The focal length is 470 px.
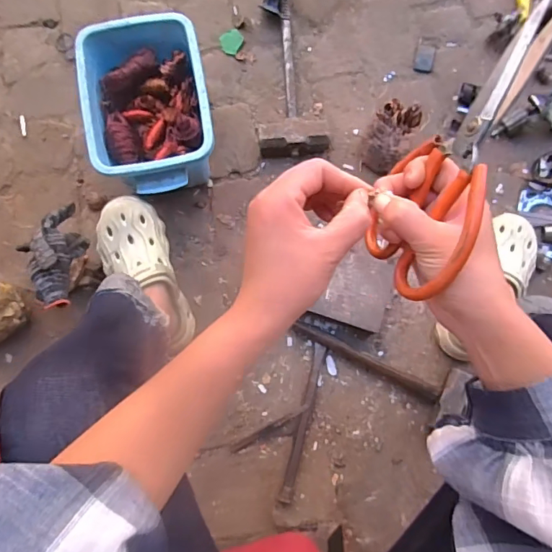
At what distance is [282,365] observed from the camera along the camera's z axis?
82.3 cm

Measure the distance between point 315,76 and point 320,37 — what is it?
8.7 cm

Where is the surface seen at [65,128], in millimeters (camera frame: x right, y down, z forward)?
(-401, -281, 907)

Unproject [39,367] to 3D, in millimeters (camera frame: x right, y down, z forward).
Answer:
(-182, 71, 366)

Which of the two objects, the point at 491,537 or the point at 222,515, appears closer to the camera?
the point at 491,537

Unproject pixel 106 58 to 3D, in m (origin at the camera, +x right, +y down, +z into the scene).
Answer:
(-0.279, -0.358, 0.785)

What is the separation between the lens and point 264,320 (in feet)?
1.011

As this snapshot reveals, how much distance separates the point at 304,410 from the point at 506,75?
639mm

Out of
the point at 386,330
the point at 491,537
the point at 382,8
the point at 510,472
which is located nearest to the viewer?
the point at 510,472

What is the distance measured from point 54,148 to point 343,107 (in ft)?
1.819

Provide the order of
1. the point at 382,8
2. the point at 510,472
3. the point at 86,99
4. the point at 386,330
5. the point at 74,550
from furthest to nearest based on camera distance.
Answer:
the point at 382,8 → the point at 386,330 → the point at 86,99 → the point at 510,472 → the point at 74,550

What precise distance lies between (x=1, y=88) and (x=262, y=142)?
0.517 metres

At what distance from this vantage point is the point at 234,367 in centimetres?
31.1

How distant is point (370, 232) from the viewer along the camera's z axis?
389mm

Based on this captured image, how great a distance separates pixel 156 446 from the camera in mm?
296

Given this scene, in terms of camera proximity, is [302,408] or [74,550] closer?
[74,550]

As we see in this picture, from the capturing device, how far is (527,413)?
32.0 centimetres

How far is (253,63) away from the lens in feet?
3.011

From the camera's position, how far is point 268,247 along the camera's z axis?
30.6 cm

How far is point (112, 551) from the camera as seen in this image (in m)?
0.260

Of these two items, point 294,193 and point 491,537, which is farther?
point 491,537

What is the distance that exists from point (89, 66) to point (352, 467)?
79.8 centimetres

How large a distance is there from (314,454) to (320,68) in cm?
70.9
